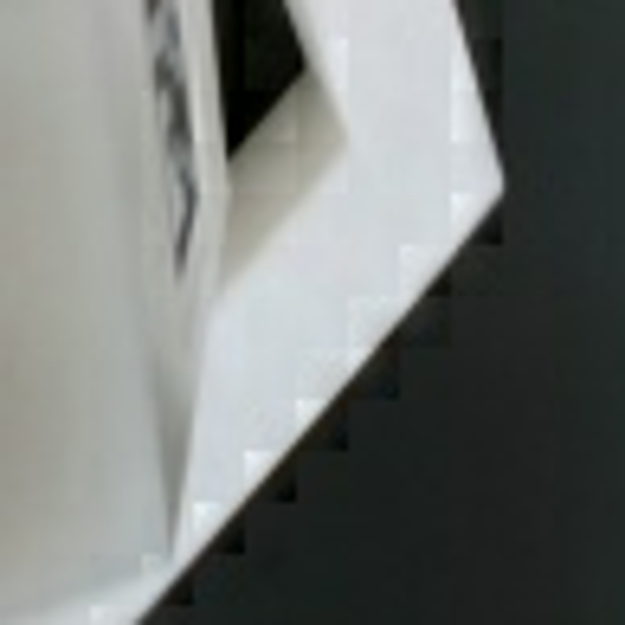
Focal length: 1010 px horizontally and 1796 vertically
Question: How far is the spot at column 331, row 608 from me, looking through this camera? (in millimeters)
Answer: 211 mm.

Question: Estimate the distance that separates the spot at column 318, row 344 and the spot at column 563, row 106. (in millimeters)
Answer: 64 mm.

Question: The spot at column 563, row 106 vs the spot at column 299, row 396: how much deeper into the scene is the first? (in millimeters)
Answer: 34 mm.

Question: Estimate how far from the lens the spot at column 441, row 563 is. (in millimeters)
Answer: 216 mm.

